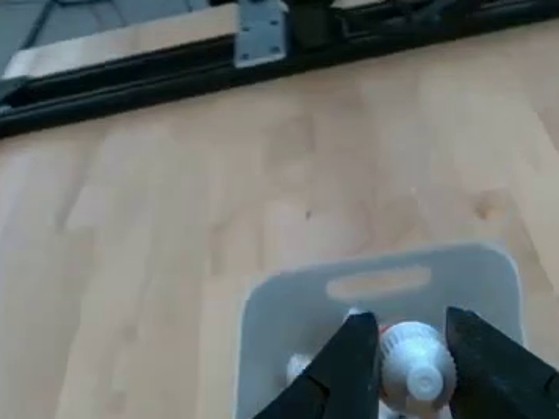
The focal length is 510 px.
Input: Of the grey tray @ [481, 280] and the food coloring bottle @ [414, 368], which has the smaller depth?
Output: food coloring bottle
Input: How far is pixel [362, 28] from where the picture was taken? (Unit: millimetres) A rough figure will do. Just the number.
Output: 512
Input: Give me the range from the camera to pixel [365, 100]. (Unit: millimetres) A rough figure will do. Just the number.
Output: 467
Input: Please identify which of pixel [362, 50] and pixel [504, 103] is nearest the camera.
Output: pixel [504, 103]
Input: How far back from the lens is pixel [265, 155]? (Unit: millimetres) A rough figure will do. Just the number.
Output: 455
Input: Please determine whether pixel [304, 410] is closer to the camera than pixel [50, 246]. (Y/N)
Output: Y
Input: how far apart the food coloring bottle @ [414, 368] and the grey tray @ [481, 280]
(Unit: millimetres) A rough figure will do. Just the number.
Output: 175
